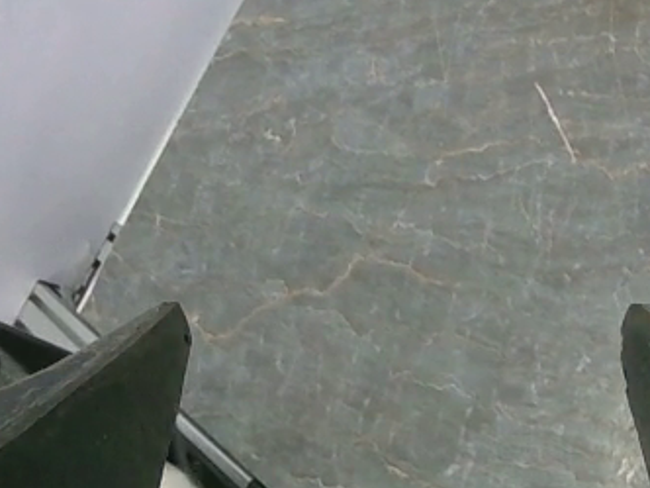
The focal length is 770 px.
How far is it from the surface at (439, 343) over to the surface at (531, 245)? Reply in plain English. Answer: Roughly 8.7 centimeters in a straight line.
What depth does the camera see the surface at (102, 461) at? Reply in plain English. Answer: About 11.4 centimeters from the camera.
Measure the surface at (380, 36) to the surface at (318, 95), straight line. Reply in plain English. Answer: About 7.1 centimeters apart.
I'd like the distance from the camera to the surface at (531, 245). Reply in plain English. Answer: The camera is 47.4 centimeters from the surface at (531, 245).
